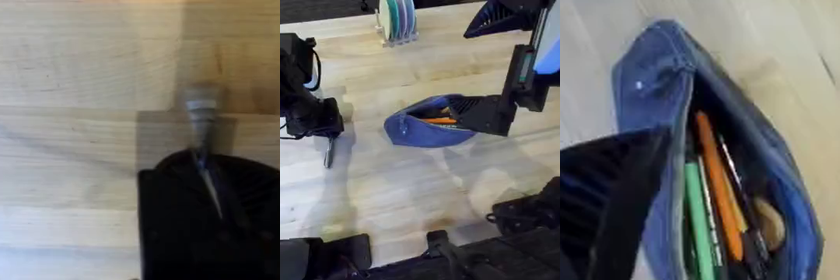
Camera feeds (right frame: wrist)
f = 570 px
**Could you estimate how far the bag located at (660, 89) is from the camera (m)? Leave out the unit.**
0.405

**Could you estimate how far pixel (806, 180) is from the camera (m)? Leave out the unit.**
0.486

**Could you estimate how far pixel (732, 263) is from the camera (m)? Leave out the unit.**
0.435

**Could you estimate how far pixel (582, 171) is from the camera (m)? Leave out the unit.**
0.158

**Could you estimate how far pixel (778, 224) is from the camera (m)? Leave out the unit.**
0.428

